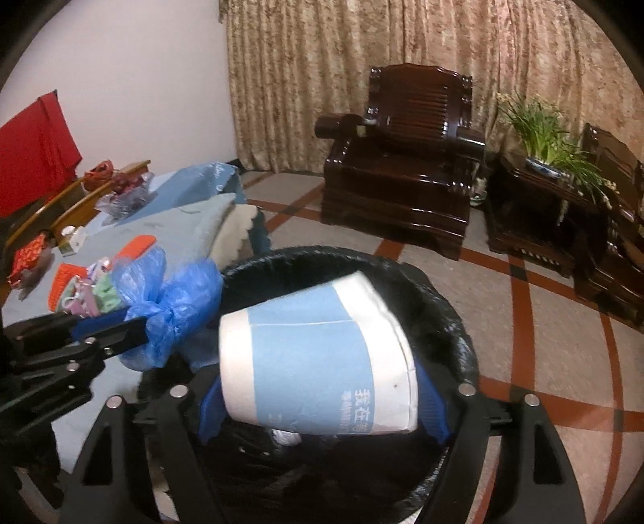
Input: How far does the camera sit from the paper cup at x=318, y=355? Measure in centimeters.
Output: 8.6 centimeters
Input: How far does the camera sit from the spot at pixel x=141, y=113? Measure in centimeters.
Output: 127.8 centimeters
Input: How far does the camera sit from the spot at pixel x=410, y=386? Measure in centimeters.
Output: 8.4 centimeters
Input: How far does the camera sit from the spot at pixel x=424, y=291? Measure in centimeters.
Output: 25.7 centimeters
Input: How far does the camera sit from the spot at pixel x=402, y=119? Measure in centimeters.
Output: 134.3 centimeters
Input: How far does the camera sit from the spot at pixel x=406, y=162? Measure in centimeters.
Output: 126.5 centimeters
